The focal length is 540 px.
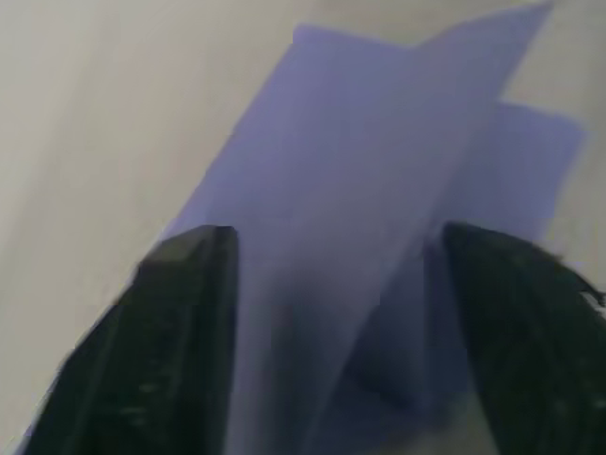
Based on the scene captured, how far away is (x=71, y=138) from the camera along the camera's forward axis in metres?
0.149

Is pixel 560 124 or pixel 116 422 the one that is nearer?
pixel 116 422

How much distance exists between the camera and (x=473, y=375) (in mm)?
87

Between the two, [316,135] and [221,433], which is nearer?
[221,433]

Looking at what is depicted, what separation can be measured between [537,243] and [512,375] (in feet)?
0.103

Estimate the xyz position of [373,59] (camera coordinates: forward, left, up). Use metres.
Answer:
(0.123, -0.016, 0.039)

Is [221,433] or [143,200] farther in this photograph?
[143,200]

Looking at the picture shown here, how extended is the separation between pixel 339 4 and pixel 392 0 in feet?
0.047

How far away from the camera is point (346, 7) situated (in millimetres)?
141

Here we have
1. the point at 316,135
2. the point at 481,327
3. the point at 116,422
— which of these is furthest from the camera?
the point at 316,135

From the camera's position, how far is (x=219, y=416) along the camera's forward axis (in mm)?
74

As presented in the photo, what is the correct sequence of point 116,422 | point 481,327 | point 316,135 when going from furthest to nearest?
1. point 316,135
2. point 481,327
3. point 116,422

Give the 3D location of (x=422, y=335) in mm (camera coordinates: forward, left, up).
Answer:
(87, -19, -17)

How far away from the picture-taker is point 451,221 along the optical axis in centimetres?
9.1

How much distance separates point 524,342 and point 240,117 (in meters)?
0.088

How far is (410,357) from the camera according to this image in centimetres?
8.6

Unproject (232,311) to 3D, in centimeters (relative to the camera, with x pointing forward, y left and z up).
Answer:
(8.4, 1.1, -1.3)

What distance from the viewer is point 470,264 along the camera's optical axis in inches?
3.39

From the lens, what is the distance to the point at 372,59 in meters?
0.123

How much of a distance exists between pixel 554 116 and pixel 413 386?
61mm

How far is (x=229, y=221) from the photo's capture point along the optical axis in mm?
118

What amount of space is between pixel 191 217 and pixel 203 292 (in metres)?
0.059
